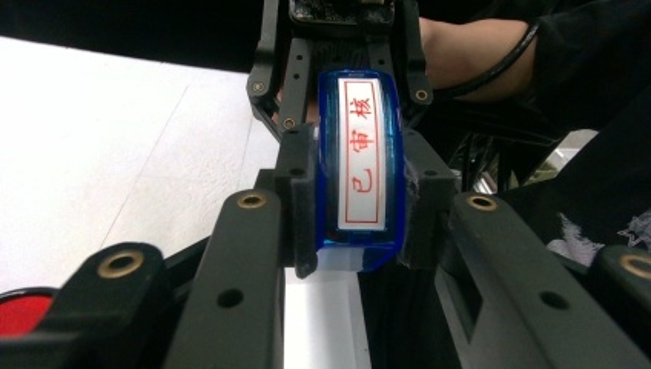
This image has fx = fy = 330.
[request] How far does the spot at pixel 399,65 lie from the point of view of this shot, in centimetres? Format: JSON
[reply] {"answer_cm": 15.9}
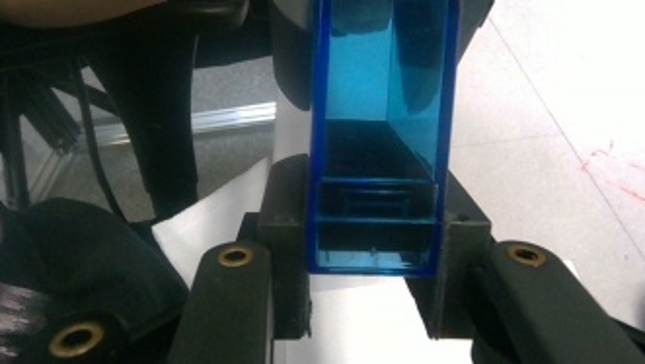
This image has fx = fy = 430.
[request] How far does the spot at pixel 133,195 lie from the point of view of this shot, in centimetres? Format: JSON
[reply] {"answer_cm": 123.3}
